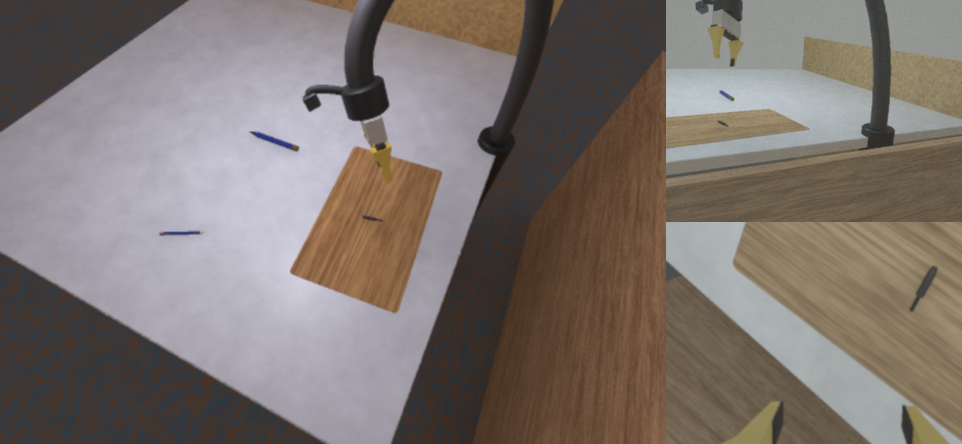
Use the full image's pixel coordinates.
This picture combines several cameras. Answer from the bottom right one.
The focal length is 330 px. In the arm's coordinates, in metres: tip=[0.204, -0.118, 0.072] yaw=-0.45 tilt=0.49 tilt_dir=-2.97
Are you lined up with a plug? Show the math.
Plug: at (924, 285)
Where the gripper would land: (916, 294)
Error right in the picture ≈ 0.008 m
Error up in the picture ≈ 0.013 m
Picture right, in the arm's axes = (cos(yaw), sin(yaw)) = (cos(-0.45), sin(-0.45)) = (0.900, -0.435)
Picture up, in the arm's axes = (-sin(yaw), cos(yaw)) = (0.435, 0.900)
Move = error right × picture right + error up × picture up = 0.008 × (0.900, -0.435) + 0.013 × (0.435, 0.900) = (0.013, 0.008) m
Goal = tip + move = (0.204, -0.118) + (0.013, 0.008) = (0.217, -0.110) m
Length of the move = √(0.013² + 0.008²) = 0.015 m
Lined up (within 0.02 m)? 0.015 < 0.02, so yes
